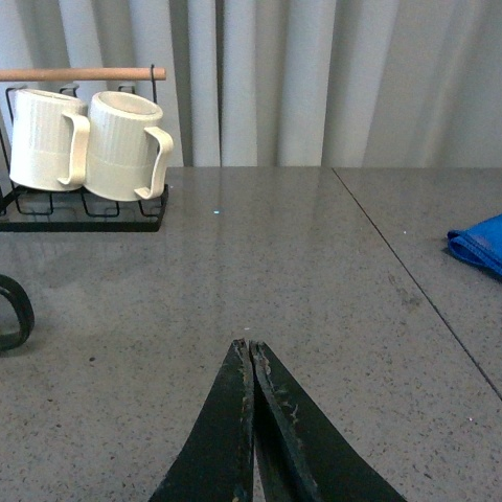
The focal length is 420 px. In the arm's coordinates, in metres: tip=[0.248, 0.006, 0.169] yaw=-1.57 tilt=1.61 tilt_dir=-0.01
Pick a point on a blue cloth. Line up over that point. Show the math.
Blue cloth: pixel (501, 244)
Going straight down, the gripper lands: below the image
Offset right in the image ≈ 0.281 m
Offset up in the image ≈ 0.281 m
Image right, in the arm's axes = (cos(yaw), sin(yaw)) = (cos(-1.57), sin(-1.57)) = (0.001, -1.000)
Image up, in the arm's axes = (-sin(yaw), cos(yaw)) = (1.000, 0.001)
Move = offset right × image right + offset up × image up = 0.281 × (0.001, -1.000) + 0.281 × (1.000, 0.001) = (0.281, -0.281) m
Target = tip + move = (0.248, 0.006) + (0.281, -0.281) = (0.529, -0.275) m
Length of the move = √(0.281² + (-0.281)²) = 0.397 m
Already lined up (within 0.02 m)? 0.397 ≥ 0.02, so no
